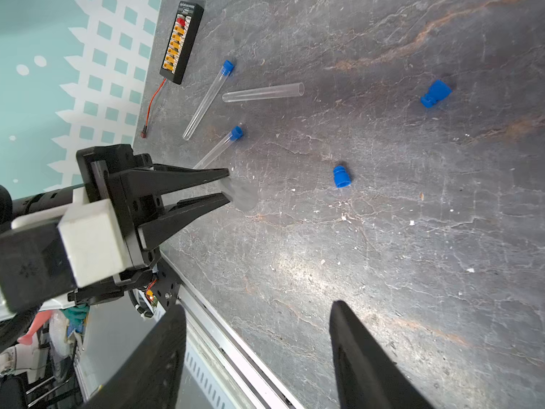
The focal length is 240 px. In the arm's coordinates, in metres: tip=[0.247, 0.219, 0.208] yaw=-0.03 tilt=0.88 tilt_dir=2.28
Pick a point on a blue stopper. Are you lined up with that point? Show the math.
Blue stopper: at (439, 90)
Where the gripper would land if lowered straight down: (256, 324)
Error right in the picture: about 0.061 m
Error up in the picture: about 0.146 m
Picture right, in the arm's axes = (cos(yaw), sin(yaw)) = (cos(-0.03), sin(-0.03)) = (1.000, -0.030)
Picture up, in the arm's axes = (-sin(yaw), cos(yaw)) = (0.030, 1.000)
Move = error right * picture right + error up * picture up = 0.061 * (1.000, -0.030) + 0.146 * (0.030, 1.000) = (0.065, 0.144) m
Goal = tip + move = (0.247, 0.219) + (0.065, 0.144) = (0.312, 0.363) m
Distance to move = sqrt(0.065^2 + 0.144^2) = 0.158 m
Lined up (within 0.02 m)? 0.158 >= 0.02, so no
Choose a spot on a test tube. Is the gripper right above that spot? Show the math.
Test tube: at (227, 68)
Where the gripper would land if lowered straight down: (256, 324)
Error right in the picture: about -0.211 m
Error up in the picture: about 0.274 m
Picture right, in the arm's axes = (cos(yaw), sin(yaw)) = (cos(-0.03), sin(-0.03)) = (1.000, -0.030)
Picture up, in the arm's axes = (-sin(yaw), cos(yaw)) = (0.030, 1.000)
Move = error right * picture right + error up * picture up = -0.211 * (1.000, -0.030) + 0.274 * (0.030, 1.000) = (-0.203, 0.280) m
Goal = tip + move = (0.247, 0.219) + (-0.203, 0.280) = (0.044, 0.499) m
Distance to move = sqrt((-0.203)^2 + 0.280^2) = 0.346 m
Lined up (within 0.02 m)? 0.346 >= 0.02, so no
